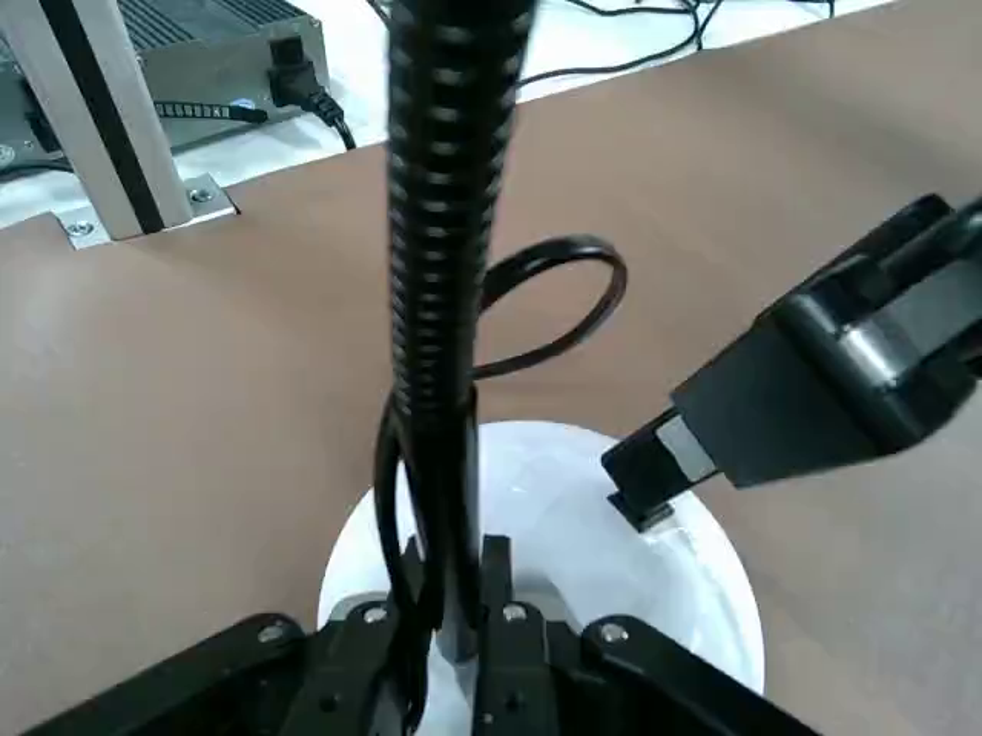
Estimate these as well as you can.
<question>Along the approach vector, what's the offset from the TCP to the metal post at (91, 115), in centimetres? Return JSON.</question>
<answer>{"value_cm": 12.2}</answer>
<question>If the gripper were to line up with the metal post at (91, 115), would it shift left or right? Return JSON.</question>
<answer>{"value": "left"}</answer>
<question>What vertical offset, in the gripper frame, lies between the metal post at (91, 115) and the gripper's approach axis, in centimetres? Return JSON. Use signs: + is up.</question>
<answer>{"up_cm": 15.2}</answer>
